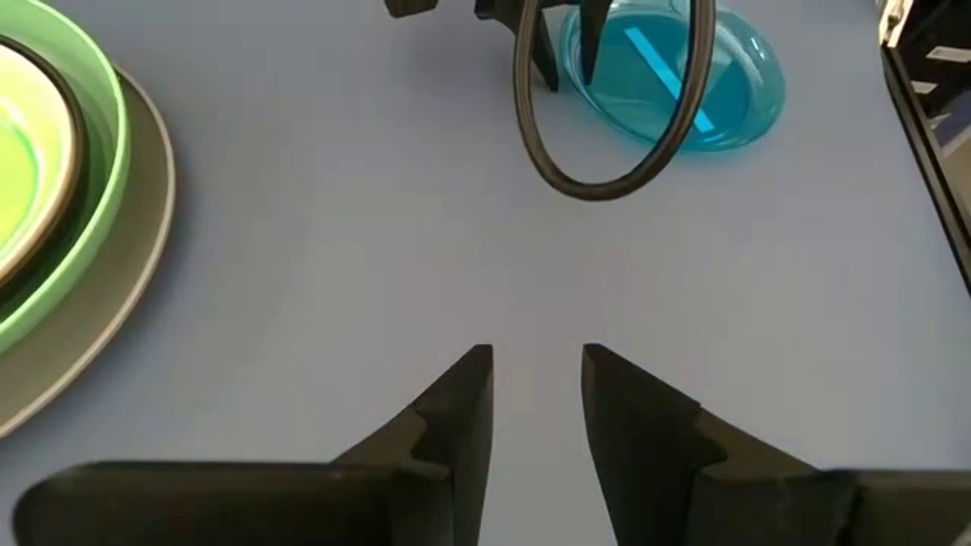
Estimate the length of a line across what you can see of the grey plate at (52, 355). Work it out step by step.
Actual size ≈ 15.3 cm
Edge pixels: (37, 411), (159, 115)
Apparent size = √((159 - 37)² + (411 - 115)²) = 320 px
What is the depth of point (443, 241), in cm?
26.6
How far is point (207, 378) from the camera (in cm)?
22.2
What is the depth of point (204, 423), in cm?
21.4
